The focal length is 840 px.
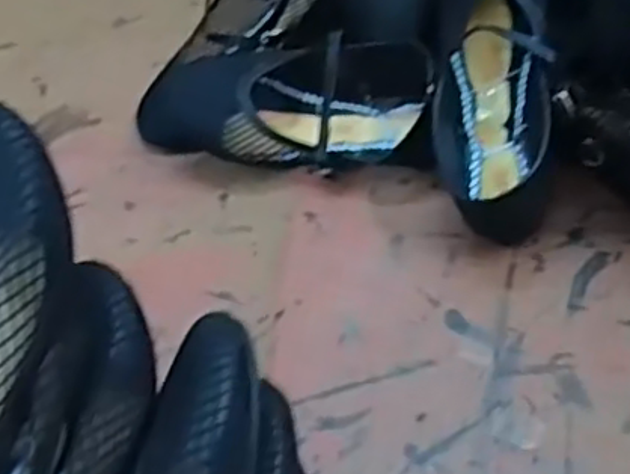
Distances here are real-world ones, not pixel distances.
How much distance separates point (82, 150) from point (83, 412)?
43.6cm

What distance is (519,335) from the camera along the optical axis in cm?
51.9

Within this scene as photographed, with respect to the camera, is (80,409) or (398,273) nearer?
(80,409)

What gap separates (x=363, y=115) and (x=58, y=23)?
1.350 ft

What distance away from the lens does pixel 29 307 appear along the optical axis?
1.063 feet

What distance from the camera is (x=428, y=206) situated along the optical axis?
610 millimetres

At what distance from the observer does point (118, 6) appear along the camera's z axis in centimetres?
91.0

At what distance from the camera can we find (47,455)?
13.45 inches

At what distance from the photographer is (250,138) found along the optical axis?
25.82 inches

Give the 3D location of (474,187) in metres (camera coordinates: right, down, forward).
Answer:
(0.112, -0.035, 0.585)

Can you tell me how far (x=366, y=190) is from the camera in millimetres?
631

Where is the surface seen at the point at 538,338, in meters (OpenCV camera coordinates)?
(0.140, 0.064, 0.515)

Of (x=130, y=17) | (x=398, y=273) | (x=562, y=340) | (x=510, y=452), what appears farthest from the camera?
(x=130, y=17)

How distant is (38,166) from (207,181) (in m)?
0.348

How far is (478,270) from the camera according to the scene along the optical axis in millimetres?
561

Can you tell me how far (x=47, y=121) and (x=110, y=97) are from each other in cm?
6.0

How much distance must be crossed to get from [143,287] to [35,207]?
0.953 feet

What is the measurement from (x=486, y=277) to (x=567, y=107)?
0.405ft

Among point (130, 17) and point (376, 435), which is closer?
point (376, 435)

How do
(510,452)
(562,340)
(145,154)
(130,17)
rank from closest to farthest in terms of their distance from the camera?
(510,452), (562,340), (145,154), (130,17)

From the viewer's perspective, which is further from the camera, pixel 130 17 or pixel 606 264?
pixel 130 17

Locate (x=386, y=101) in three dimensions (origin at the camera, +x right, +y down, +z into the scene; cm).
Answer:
(5.7, -10.7, 66.2)

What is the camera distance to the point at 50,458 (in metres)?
0.343
